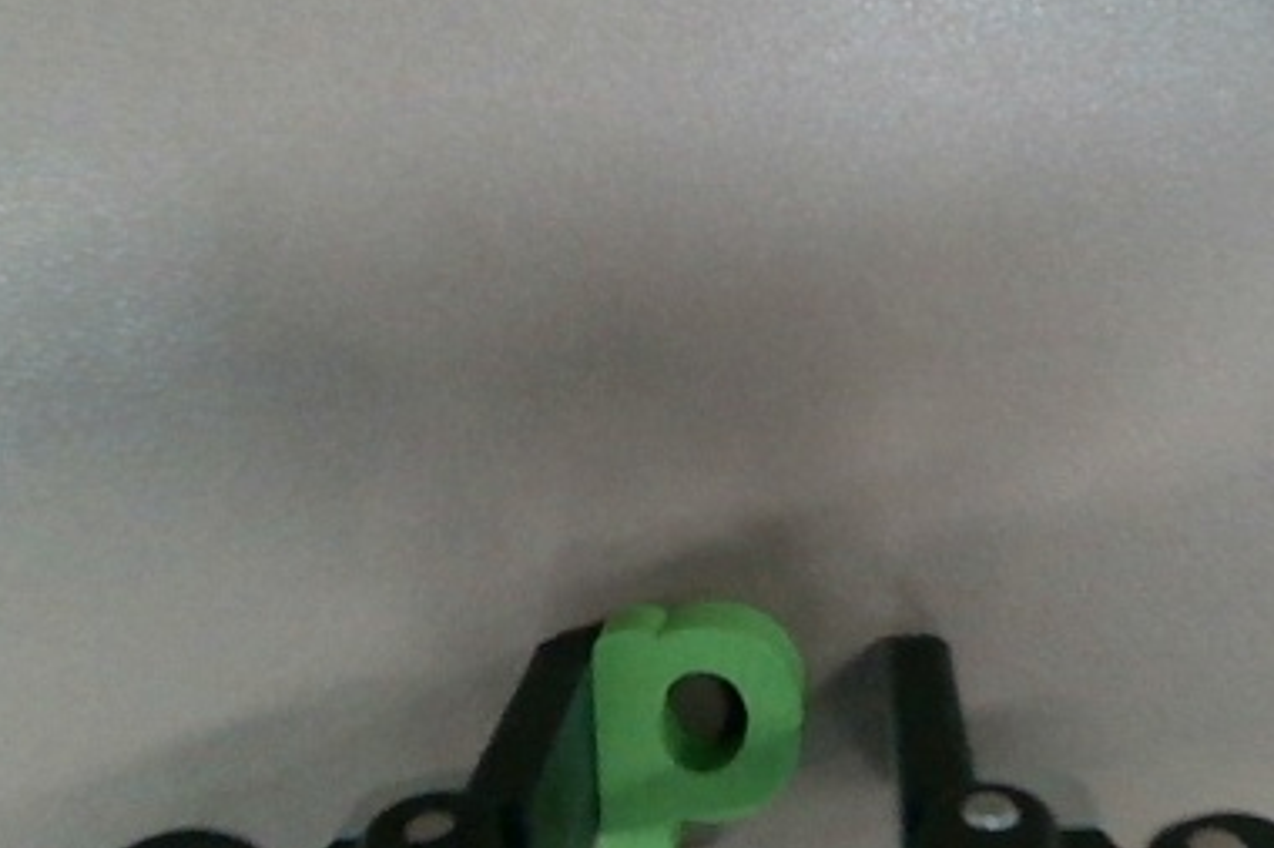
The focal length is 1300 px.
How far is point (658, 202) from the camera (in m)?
0.150
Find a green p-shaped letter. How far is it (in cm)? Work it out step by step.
Pixel: (672, 772)
Edge pixels: (598, 749), (796, 749)
Apparent size = 796 - 598 = 198 px
Physical size ≈ 2.2 cm
Distance from the camera = focal length · physical size / apparent size = 1300 · 2.2 / 198 = 14.4 cm
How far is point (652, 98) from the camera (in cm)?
14.8
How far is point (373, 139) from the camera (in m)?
0.149
